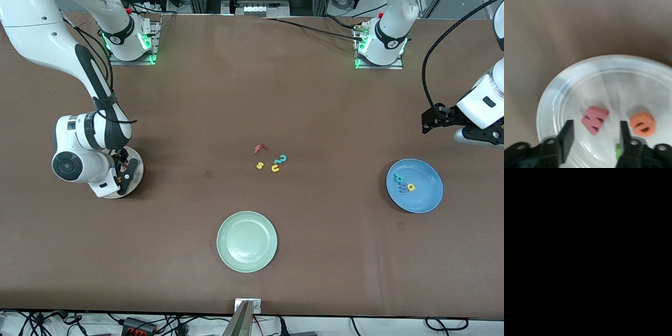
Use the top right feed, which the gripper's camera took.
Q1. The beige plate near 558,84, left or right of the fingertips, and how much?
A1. 4 centimetres to the left

